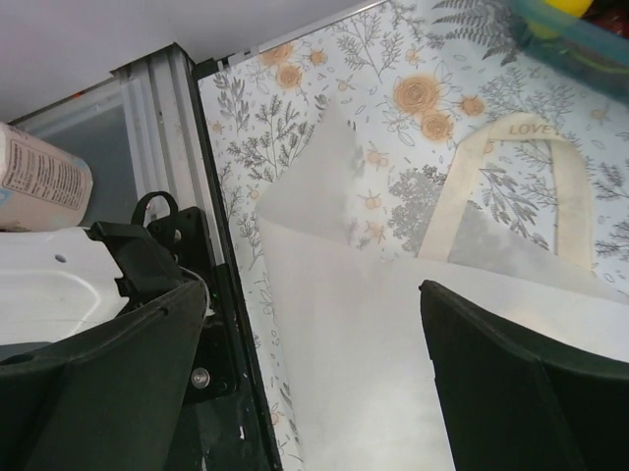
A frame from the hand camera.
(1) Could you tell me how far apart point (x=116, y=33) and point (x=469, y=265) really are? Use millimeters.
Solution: 452 mm
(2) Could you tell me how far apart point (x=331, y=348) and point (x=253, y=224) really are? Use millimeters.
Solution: 149 mm
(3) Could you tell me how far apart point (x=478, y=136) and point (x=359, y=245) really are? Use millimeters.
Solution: 152 mm
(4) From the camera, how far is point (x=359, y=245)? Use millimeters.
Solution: 373 mm
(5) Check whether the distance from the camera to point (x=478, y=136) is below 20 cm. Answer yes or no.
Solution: No
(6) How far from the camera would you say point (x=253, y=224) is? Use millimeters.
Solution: 404 mm
